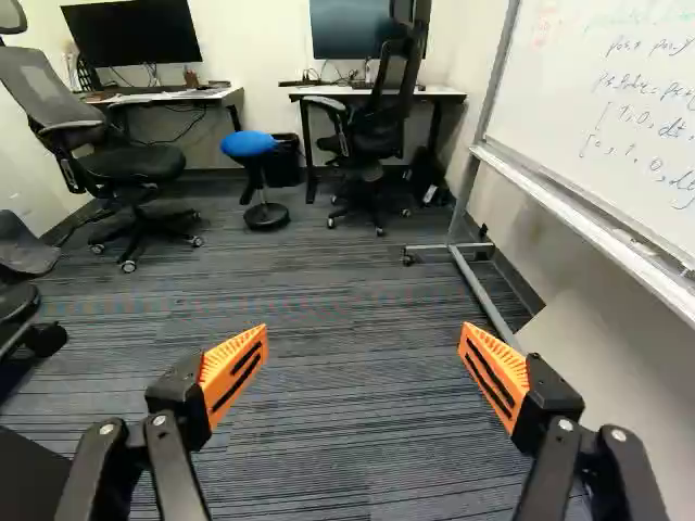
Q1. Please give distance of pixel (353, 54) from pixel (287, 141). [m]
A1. It comes to 0.810 m.

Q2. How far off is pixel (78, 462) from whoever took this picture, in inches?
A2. It's roughly 3.4 in from the lens.

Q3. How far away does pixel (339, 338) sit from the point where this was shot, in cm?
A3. 118.0 cm.

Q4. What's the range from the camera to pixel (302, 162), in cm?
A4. Looks like 252.7 cm.

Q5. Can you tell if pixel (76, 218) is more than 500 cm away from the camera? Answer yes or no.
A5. no

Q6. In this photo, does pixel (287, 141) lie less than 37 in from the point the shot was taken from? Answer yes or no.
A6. no

